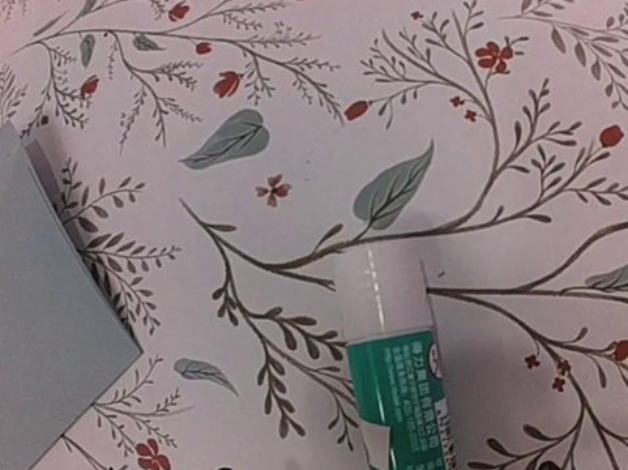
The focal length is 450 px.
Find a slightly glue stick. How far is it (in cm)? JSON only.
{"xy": [381, 283], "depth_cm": 11.0}
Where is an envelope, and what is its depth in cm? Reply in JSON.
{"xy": [45, 344], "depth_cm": 14.4}
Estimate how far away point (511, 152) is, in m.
0.132
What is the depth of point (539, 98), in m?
0.134
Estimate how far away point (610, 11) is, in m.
0.136
